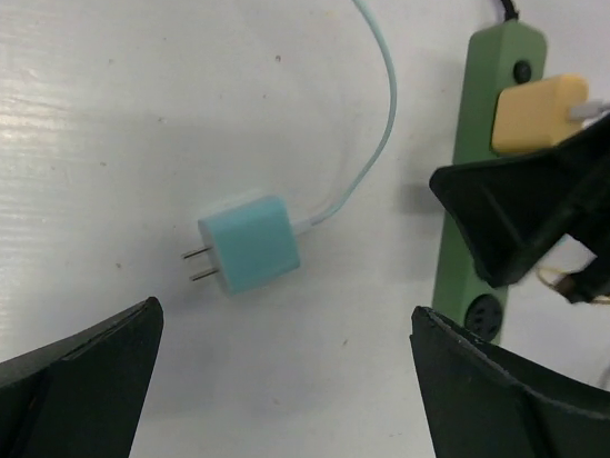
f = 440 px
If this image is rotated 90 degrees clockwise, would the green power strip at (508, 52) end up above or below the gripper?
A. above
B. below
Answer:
B
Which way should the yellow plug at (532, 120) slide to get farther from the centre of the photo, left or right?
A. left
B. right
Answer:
B
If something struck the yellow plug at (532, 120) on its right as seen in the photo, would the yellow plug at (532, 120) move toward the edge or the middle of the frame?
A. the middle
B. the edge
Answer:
A
